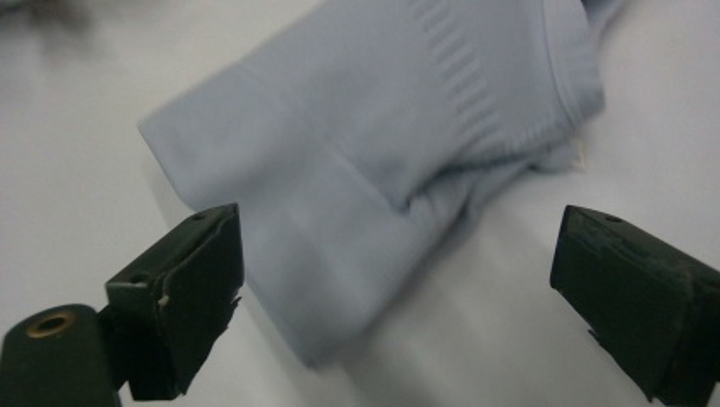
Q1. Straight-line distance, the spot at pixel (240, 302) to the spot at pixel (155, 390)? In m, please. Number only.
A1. 0.08

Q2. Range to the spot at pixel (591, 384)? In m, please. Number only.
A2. 0.12

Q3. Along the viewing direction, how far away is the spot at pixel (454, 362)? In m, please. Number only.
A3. 0.13

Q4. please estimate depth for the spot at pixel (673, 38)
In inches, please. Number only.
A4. 8

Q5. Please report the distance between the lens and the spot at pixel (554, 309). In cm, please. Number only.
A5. 13

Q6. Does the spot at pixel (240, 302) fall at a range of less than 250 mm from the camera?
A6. Yes

